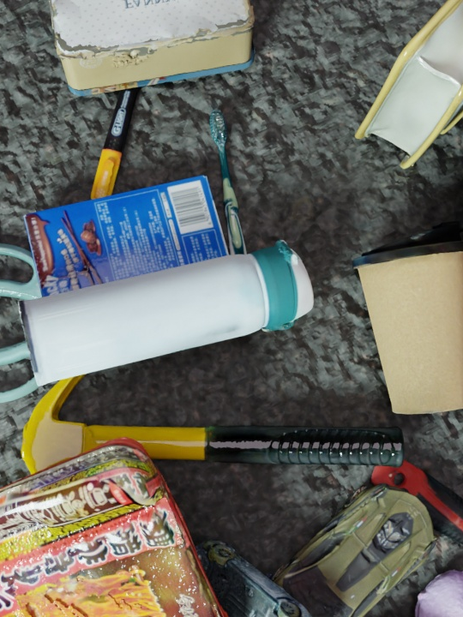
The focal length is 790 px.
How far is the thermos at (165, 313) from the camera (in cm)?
61.2
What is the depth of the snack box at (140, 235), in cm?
65.4
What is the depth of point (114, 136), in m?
0.678
